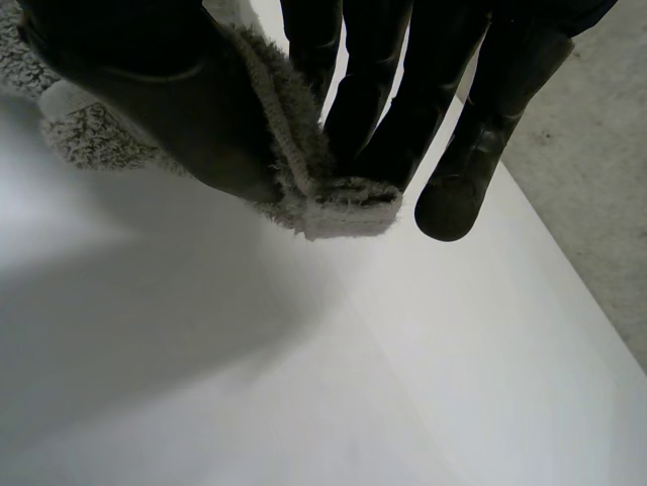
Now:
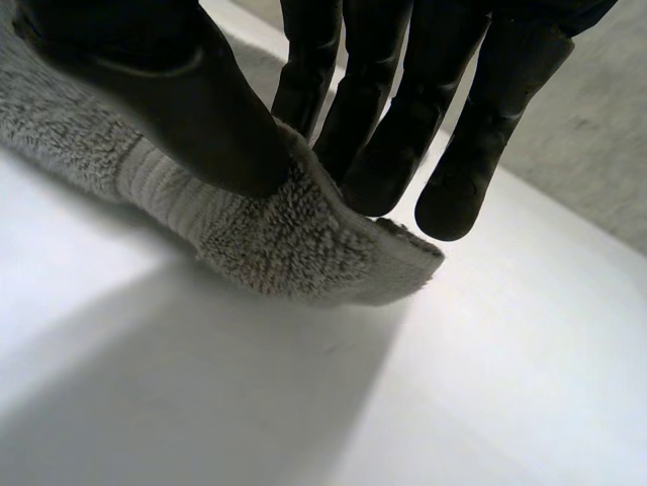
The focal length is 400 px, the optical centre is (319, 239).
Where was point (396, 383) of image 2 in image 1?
[401, 392]
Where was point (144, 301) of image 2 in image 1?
[277, 281]
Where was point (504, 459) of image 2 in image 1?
[447, 467]
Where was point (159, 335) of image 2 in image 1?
[281, 308]
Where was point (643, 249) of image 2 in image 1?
[645, 364]
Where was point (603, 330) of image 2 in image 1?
[564, 417]
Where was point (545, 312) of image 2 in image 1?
[525, 384]
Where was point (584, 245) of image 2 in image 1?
[591, 341]
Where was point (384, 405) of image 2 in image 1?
[389, 403]
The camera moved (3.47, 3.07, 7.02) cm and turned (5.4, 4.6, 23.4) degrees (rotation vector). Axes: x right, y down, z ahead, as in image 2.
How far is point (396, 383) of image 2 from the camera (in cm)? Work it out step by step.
In image 1: (401, 392)
Lens distortion: small
With the camera's turn undone = (401, 392) rotated by (-5.4, -4.6, -23.4) degrees = (434, 392)
Parallax in x = 434 − 396 = 38 px
Pixels from centre = 434 − 319 = 115 px
Depth = (focal length × move right − pixels from centre × move ahead) ÷ parallax = (400 × 3.47 − 115 × 7.02) ÷ 38 = (1388 − 807.3) ÷ 38 = 580.7 ÷ 38 = 15.3 cm
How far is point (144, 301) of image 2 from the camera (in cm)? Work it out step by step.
In image 1: (277, 281)
Lens distortion: small
With the camera's turn undone = (277, 281) rotated by (-5.4, -4.6, -23.4) degrees = (273, 339)
Parallax in x = 273 − 144 = 129 px
Pixels from centre = 273 − 319 = -46 px
Depth = (focal length × move right − pixels from centre × move ahead) ÷ parallax = (400 × 3.47 − (-46) × 7.02) ÷ 129 = (1388 − (-322.92)) ÷ 129 = 1710.92 ÷ 129 = 13.3 cm
